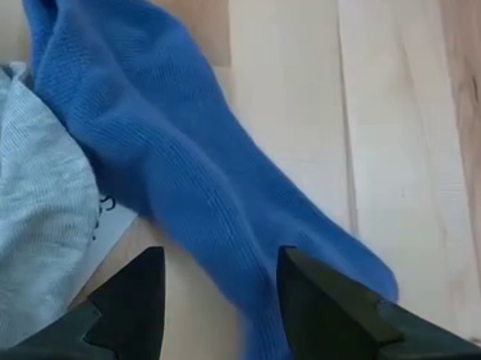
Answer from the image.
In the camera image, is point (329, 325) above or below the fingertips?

Below.

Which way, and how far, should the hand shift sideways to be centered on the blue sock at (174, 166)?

Left 0.012 meters.

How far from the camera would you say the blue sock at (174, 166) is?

0.122 meters.

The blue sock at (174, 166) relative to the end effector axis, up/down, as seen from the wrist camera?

Up 0.021 meters.

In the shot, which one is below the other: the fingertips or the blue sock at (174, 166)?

The fingertips.

